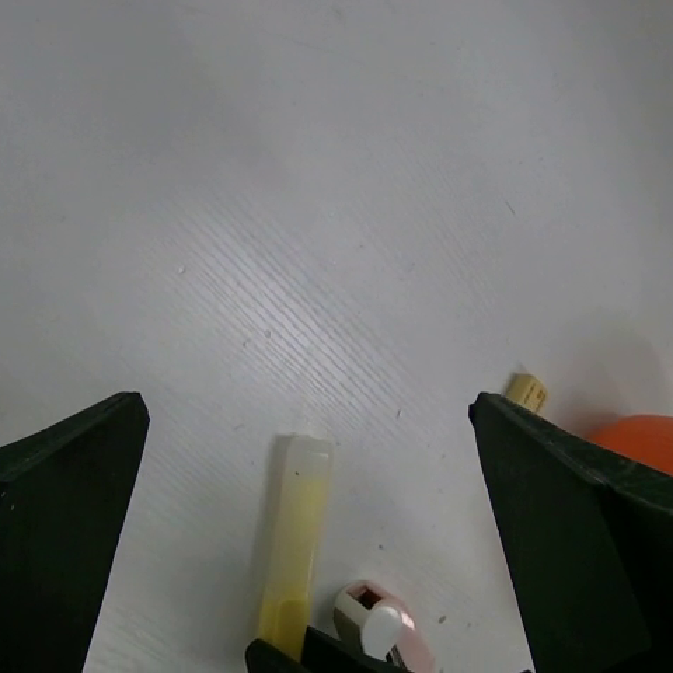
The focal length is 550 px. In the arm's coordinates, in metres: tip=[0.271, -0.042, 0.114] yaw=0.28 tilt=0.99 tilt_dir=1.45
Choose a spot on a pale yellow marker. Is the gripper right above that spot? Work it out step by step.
Pale yellow marker: pixel (285, 616)
Going straight down, the gripper lands at: (192, 380)
Offset right in the image ≈ 0.043 m
Offset up in the image ≈ -0.115 m
Image right, in the arm's axes = (cos(yaw), sin(yaw)) = (cos(0.28), sin(0.28)) = (0.961, 0.276)
Image up, in the arm's axes = (-sin(yaw), cos(yaw)) = (-0.276, 0.961)
Move = offset right × image right + offset up × image up = 0.043 × (0.961, 0.276) + (-0.115) × (-0.276, 0.961) = (0.073, -0.099) m
Target = tip + move = (0.271, -0.042) + (0.073, -0.099) = (0.344, -0.141) m
Distance to move = √(0.073² + (-0.099)²) = 0.123 m
Lined up (within 0.02 m)? 0.123 ≥ 0.02, so no
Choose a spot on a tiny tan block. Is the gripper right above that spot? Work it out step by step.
Tiny tan block: pixel (527, 391)
Going straight down, the gripper lands at: (192, 380)
Offset right in the image ≈ 0.204 m
Offset up in the image ≈ -0.015 m
Image right, in the arm's axes = (cos(yaw), sin(yaw)) = (cos(0.28), sin(0.28)) = (0.961, 0.276)
Image up, in the arm's axes = (-sin(yaw), cos(yaw)) = (-0.276, 0.961)
Move = offset right × image right + offset up × image up = 0.204 × (0.961, 0.276) + (-0.015) × (-0.276, 0.961) = (0.200, 0.042) m
Target = tip + move = (0.271, -0.042) + (0.200, 0.042) = (0.471, 0.000) m
Distance to move = √(0.200² + 0.042²) = 0.204 m
Lined up (within 0.02 m)? 0.204 ≥ 0.02, so no
